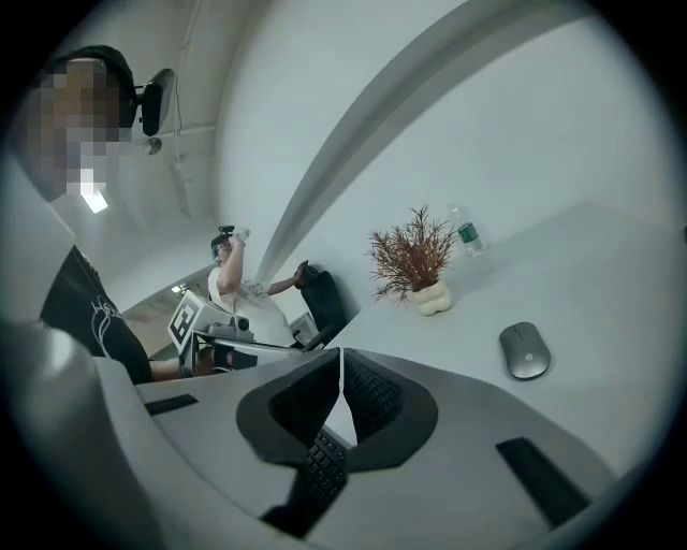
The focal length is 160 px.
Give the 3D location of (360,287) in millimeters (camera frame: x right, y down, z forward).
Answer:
(116, 95, 1060)

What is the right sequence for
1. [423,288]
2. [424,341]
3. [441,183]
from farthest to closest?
[441,183], [423,288], [424,341]

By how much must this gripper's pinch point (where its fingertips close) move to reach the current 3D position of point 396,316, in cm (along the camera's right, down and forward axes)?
(18.9, 9.3, 41.5)

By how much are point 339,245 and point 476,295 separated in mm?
808

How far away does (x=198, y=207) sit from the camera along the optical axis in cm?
210.0

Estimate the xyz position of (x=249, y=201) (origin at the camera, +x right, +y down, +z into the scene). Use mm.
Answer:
(-836, -644, 1276)

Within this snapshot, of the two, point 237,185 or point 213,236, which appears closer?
point 237,185

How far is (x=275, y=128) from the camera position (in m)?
0.72

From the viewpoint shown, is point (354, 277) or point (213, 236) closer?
point (354, 277)

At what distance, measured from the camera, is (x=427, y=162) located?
1.711 feet

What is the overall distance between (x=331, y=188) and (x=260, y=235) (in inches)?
34.78

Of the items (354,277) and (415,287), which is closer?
(415,287)

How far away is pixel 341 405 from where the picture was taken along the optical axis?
0.908 feet

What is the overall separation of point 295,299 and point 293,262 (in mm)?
521

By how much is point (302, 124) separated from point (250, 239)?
1324mm

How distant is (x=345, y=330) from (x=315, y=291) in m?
0.61

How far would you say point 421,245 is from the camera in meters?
0.35

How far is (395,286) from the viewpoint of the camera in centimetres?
43.0

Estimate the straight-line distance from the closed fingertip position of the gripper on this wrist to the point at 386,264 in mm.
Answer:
340

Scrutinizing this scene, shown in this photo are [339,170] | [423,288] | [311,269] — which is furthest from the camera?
[311,269]

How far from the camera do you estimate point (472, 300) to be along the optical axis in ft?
1.09

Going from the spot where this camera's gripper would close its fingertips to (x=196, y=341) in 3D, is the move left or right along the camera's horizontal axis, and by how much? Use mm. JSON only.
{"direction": "left", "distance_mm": 166}

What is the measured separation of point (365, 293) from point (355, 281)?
100 mm

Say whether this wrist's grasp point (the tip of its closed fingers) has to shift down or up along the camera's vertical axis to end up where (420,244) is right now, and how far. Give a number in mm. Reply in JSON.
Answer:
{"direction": "up", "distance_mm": 118}

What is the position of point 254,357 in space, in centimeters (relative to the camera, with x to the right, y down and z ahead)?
(-8.7, 8.4, 14.0)

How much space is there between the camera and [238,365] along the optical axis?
0.439 feet

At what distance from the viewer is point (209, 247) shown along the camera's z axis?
7.469 feet
